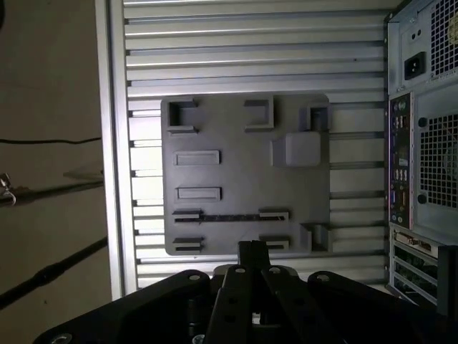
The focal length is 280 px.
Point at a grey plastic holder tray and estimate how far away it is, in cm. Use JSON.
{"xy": [245, 157], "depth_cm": 36.6}
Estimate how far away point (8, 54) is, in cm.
116.7
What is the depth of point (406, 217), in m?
0.33
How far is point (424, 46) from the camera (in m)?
0.31
